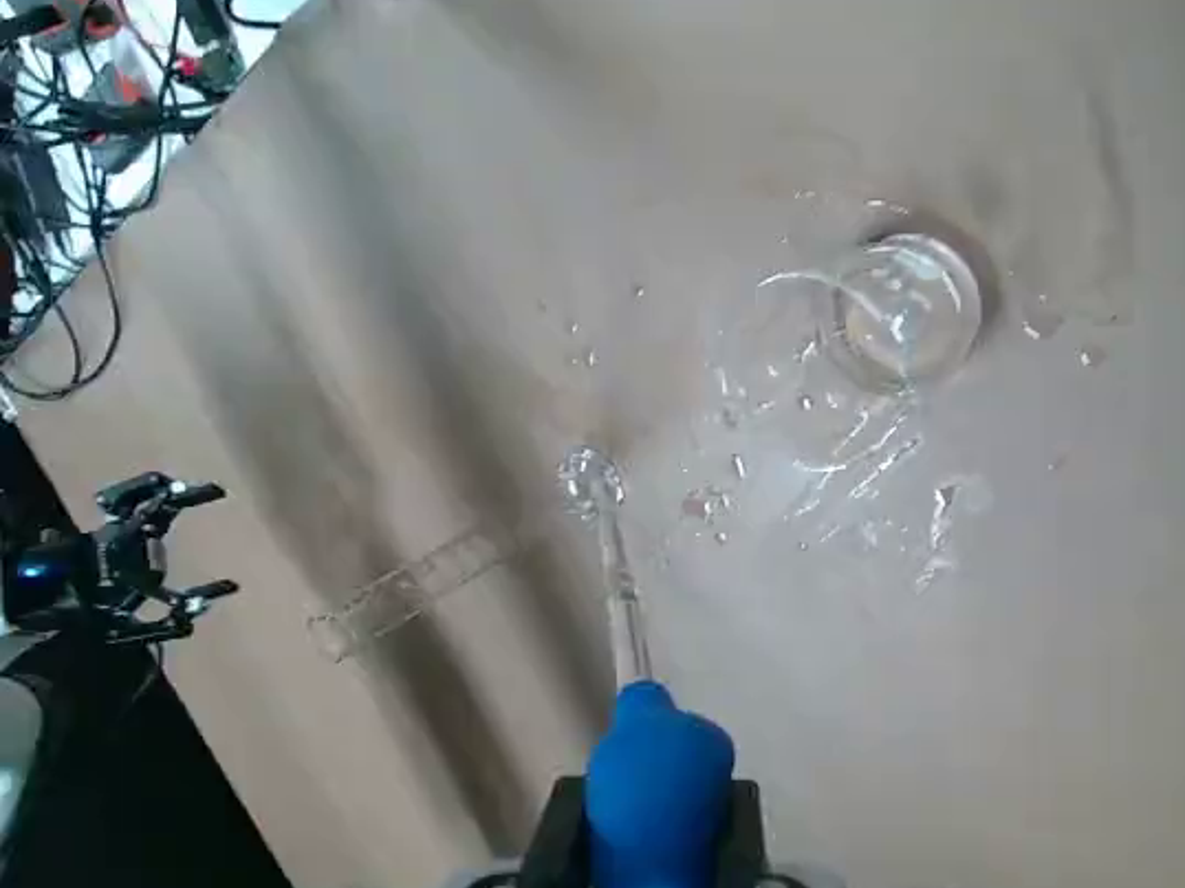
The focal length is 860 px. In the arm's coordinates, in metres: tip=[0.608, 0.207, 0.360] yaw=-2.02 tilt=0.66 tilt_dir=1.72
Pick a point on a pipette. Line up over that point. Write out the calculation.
Pipette: at (631, 715)
Going straight down, the gripper lands at: (1079, 351)
Offset right in the picture ≈ -0.006 m
Offset up in the picture ≈ 0.019 m (as if seen from straight overhead; perspective puts the point's pixel below the landing spot)
Picture right, in the arm's axes = (cos(yaw), sin(yaw)) = (cos(-2.02), sin(-2.02)) = (-0.434, -0.901)
Picture up, in the arm's axes = (-sin(yaw), cos(yaw)) = (0.901, -0.434)
Move = offset right × picture right + offset up × picture up = -0.006 × (-0.434, -0.901) + 0.019 × (0.901, -0.434) = (0.020, -0.003) m
New position = tip + move = (0.608, 0.207) + (0.020, -0.003) = (0.628, 0.204) m
Length of the move = √(0.020² + (-0.003)²) = 0.02022 m
Already lined up (within 0.02 m)? 0.02022 ≥ 0.02, so no
